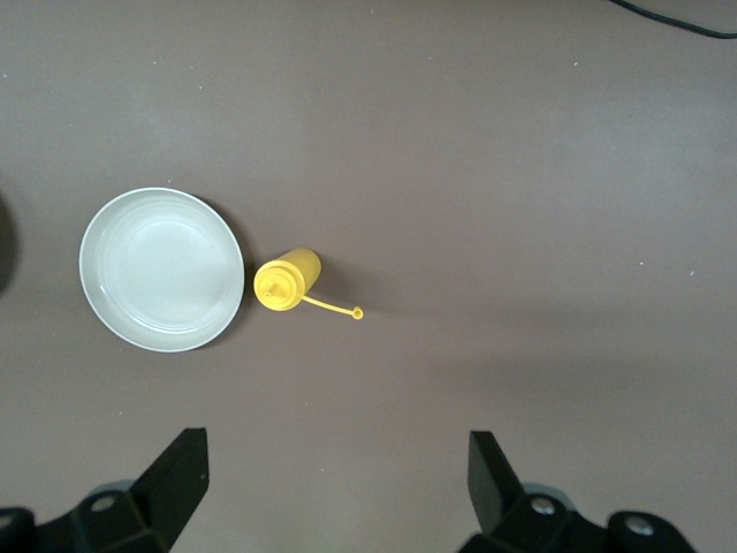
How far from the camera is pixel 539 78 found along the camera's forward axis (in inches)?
19.94

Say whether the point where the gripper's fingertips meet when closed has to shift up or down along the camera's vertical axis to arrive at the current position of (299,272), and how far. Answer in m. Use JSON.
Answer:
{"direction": "up", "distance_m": 0.065}

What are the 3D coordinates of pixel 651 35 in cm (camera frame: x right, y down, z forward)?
(31.5, -27.4, 49.7)

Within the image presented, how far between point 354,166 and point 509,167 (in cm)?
18.3

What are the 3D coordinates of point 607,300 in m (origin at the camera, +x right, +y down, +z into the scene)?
(0.292, 0.027, 0.548)

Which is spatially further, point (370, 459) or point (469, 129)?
point (370, 459)

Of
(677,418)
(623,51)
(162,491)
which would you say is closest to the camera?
(162,491)

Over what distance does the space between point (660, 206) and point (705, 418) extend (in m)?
0.285

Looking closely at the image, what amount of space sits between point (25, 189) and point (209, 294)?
25.6 cm

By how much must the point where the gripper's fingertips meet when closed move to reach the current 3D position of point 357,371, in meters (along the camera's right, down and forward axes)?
(-0.007, 0.059, 0.405)

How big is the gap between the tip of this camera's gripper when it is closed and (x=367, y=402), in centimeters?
42.4

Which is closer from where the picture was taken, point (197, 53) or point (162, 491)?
point (162, 491)

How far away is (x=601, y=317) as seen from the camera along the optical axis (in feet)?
1.810

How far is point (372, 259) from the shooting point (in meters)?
0.545

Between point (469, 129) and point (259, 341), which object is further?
point (259, 341)

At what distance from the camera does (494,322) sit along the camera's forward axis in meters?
0.554

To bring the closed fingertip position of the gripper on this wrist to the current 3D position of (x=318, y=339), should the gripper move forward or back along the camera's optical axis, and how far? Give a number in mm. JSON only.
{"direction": "forward", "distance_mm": 399}

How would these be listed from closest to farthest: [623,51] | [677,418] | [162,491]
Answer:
[162,491] → [623,51] → [677,418]

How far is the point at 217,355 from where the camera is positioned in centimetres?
57.1

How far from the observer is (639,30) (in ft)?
1.629

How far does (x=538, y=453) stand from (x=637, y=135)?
0.413 meters

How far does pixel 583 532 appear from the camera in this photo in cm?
10.1

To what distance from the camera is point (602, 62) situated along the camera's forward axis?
50.3 cm

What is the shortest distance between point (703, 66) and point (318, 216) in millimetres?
472

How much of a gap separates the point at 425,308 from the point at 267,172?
0.252m

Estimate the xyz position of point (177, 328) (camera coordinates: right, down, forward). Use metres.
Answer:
(-0.243, 0.064, 0.558)

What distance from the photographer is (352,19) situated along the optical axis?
1.640ft
